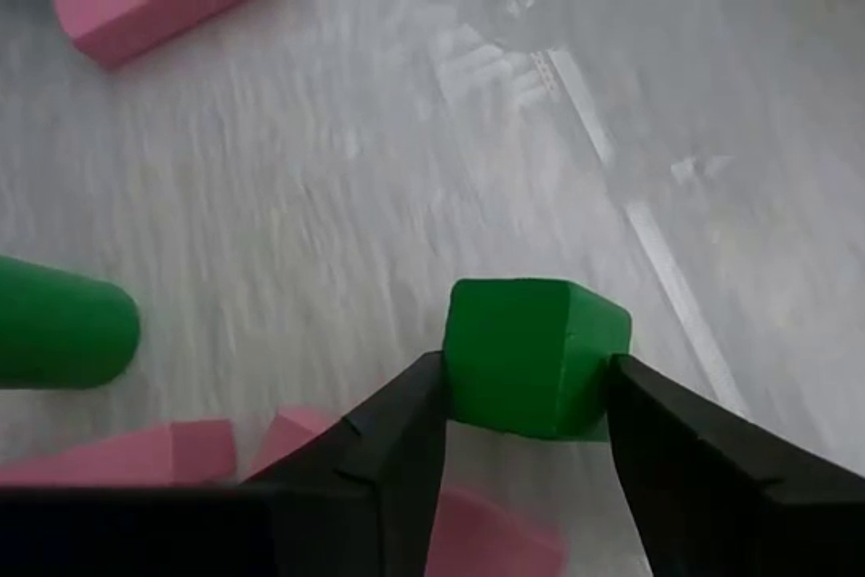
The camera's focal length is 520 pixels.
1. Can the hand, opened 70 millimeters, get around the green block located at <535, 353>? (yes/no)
yes
